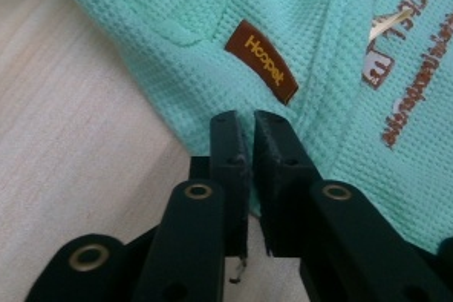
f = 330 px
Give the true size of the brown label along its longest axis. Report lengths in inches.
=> 1.1 in.
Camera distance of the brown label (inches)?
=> 4.1 in.
